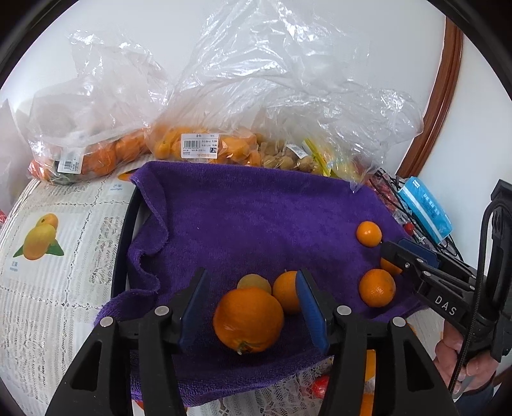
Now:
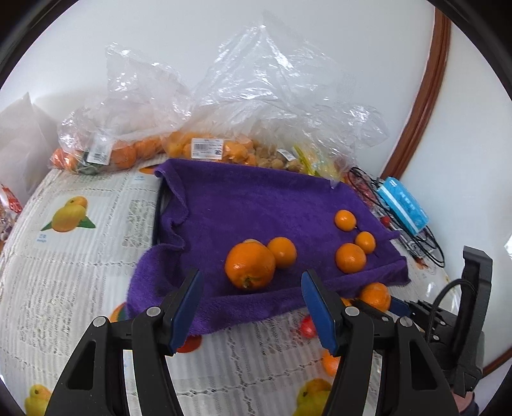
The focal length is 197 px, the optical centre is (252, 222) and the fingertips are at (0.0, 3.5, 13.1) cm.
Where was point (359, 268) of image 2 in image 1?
[388, 302]
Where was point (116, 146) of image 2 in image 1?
[87, 150]
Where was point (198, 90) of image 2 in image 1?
[182, 76]
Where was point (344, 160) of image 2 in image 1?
[369, 159]
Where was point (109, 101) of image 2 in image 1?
[74, 98]
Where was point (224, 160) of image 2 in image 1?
[220, 160]
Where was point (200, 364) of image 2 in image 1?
out of view
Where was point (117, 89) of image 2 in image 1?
[84, 82]
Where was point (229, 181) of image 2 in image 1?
[225, 187]
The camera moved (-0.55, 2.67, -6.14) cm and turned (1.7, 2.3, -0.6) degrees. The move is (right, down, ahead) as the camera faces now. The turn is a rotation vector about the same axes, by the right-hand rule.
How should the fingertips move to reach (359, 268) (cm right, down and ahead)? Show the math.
In image 1: (388, 302)
Lens distortion: too large to triangulate
Depth ≈ 21.3 cm
Right of the camera ≈ 13.2 cm
Down from the camera ≈ 5.8 cm
From the fingertips = (right, down, depth) - fingertips = (13.2, 5.8, 21.3) - (0.0, 3.5, 13.1) = (13.2, 2.3, 8.2) cm
Between the fingers? no
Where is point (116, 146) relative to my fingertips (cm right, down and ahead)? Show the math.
In image 1: (87, 150)
Lens distortion: too large to triangulate
Depth ≈ 21.7 cm
Right of the camera ≈ -19.6 cm
Down from the camera ≈ -10.9 cm
From the fingertips = (right, down, depth) - fingertips = (-19.6, -10.9, 21.7) - (0.0, 3.5, 13.1) = (-19.6, -14.4, 8.6) cm
Between the fingers? no
